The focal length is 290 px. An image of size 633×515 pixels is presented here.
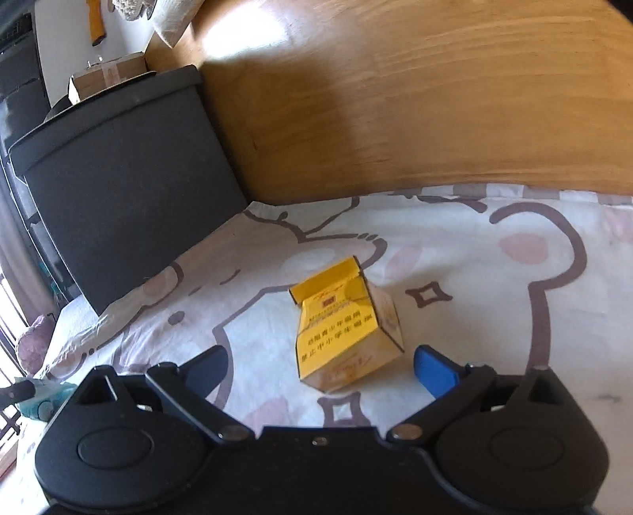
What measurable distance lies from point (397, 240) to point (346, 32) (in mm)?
241

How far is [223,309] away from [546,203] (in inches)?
13.12

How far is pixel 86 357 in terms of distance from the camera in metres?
0.316

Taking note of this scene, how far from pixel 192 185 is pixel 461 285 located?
0.450 m

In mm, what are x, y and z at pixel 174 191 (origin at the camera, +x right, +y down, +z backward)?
(-250, -142, -437)

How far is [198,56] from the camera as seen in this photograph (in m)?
0.398

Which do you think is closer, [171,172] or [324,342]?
[324,342]

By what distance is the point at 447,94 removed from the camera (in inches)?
9.04

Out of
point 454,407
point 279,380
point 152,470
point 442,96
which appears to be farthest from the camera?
point 442,96

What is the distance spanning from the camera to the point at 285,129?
1.287 ft

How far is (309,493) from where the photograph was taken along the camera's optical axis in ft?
0.134

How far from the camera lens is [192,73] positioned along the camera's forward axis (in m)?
0.405

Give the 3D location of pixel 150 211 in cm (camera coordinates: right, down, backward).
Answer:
(-28.1, -10.5, -41.5)

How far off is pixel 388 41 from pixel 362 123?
4.26 inches

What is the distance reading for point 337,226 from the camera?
35.3 cm

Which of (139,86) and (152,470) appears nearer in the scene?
(152,470)

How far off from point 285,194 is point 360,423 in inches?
16.29

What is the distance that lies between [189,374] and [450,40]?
1.038 feet

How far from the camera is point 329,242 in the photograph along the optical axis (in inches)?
13.12

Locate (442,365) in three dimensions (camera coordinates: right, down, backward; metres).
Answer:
(0.045, 0.034, -0.100)

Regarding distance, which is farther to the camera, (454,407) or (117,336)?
(117,336)

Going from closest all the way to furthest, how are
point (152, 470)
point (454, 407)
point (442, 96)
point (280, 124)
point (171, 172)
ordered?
point (152, 470) < point (454, 407) < point (442, 96) < point (280, 124) < point (171, 172)

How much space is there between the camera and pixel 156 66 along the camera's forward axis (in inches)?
19.53
